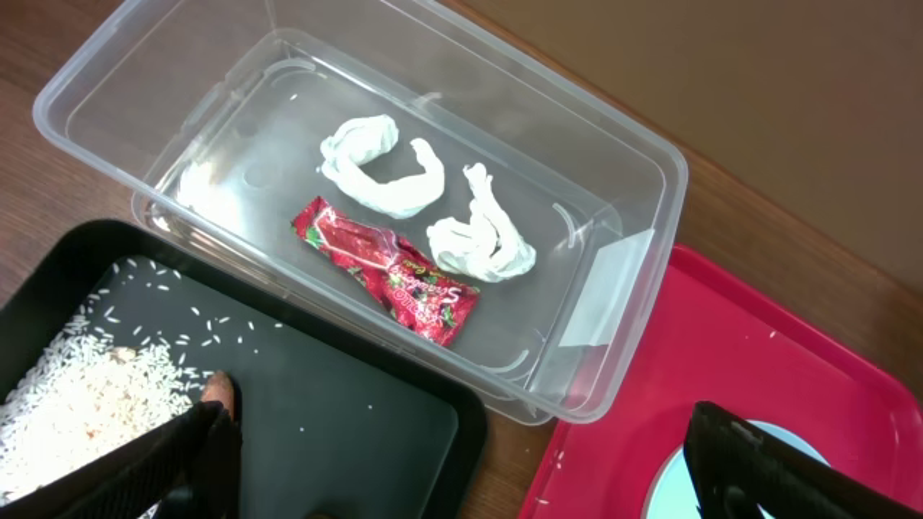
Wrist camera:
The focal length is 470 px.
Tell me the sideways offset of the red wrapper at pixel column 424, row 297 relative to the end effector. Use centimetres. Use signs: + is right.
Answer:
-2.5
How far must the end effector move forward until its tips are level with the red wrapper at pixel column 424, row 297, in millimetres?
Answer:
207
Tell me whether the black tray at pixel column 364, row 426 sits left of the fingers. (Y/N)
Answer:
Y
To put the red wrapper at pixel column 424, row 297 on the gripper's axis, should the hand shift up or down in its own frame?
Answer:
down
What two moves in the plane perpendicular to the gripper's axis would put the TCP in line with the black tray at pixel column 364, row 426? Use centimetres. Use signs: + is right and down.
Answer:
(-6.4, 16.0)
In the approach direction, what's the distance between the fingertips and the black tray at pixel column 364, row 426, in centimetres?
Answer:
15.7
